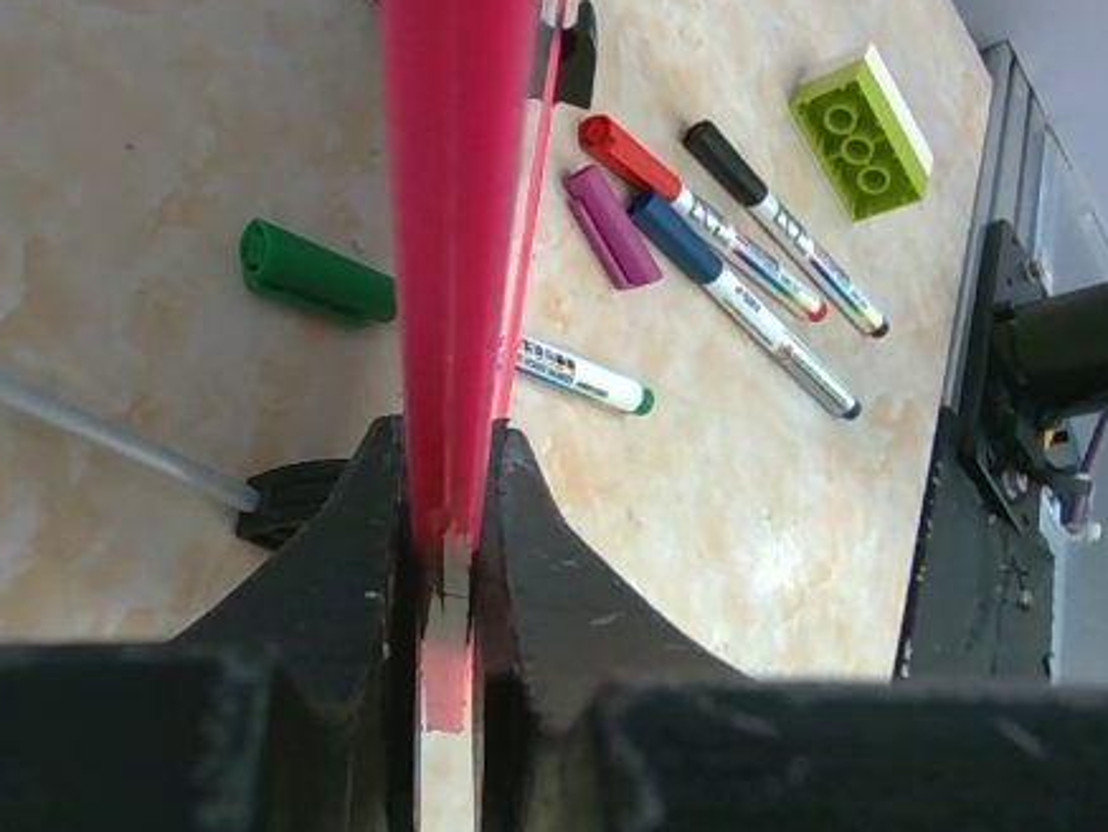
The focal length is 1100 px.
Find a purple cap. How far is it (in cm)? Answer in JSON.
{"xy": [624, 252], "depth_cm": 33.8}
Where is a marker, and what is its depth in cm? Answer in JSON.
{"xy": [617, 150], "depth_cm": 34.6}
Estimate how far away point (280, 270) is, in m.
0.236
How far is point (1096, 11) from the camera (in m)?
0.740
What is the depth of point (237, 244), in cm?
23.9
